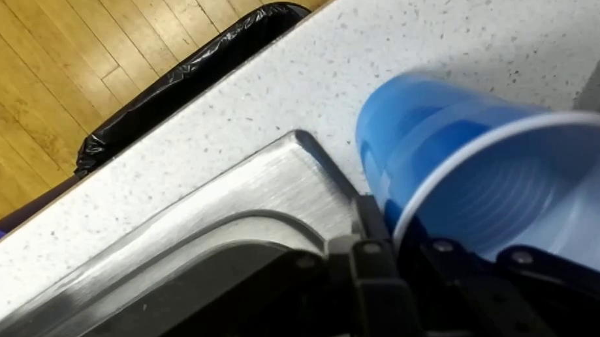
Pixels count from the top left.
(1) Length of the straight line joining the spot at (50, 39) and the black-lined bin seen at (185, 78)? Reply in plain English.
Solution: Around 0.692 m.
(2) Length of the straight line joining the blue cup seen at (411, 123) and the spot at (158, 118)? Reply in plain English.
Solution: Around 0.494 m.
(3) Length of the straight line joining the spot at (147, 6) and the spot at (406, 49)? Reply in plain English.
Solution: Around 0.947 m.
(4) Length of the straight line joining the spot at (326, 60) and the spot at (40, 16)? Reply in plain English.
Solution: Around 1.072 m.
